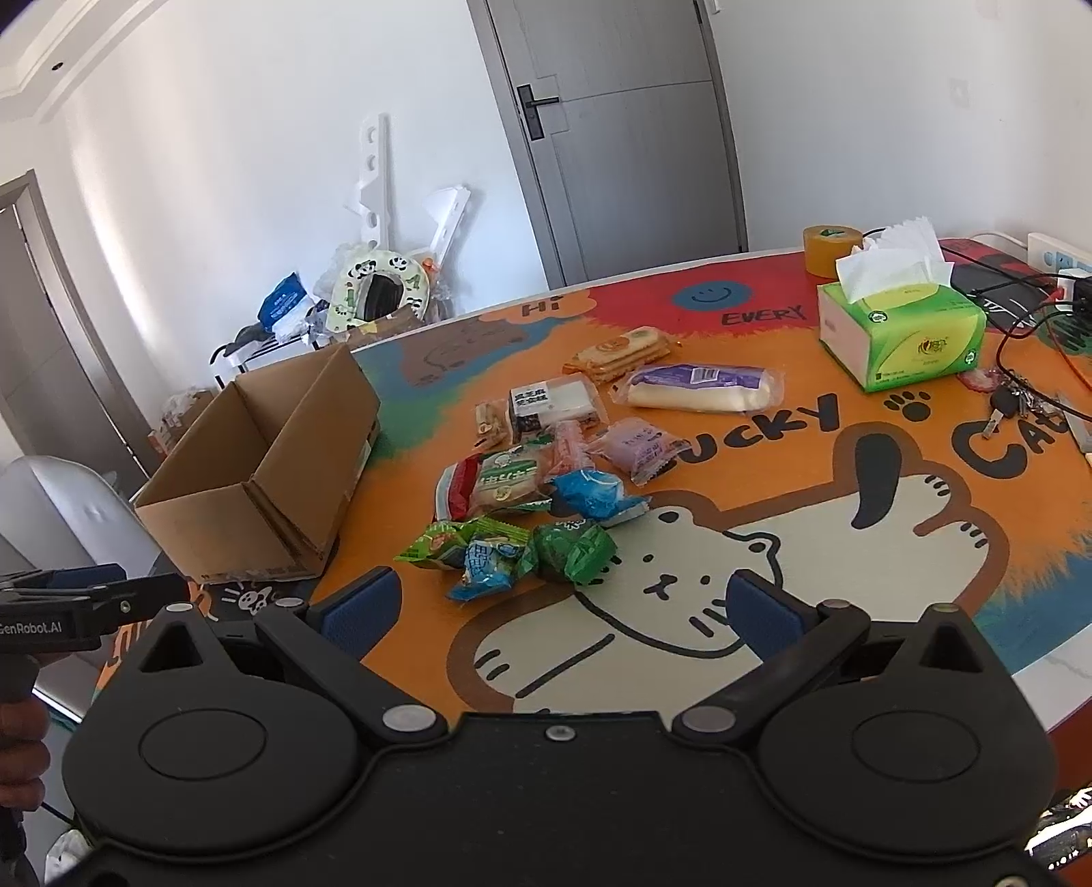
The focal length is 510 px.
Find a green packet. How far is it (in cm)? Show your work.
Location: (574, 553)
Edge pixels: (528, 545), (613, 556)
Apparent size = sqrt((613 - 528)^2 + (556 - 545)^2) = 86 px
True size: about 4.9 cm
Distance = focal length * true size / apparent size = 510 * 4.9 / 86 = 29.1 cm
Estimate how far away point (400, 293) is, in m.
1.78
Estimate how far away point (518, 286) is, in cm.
205.3
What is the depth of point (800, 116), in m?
1.09
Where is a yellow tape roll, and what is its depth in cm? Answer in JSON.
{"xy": [828, 244], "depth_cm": 51.8}
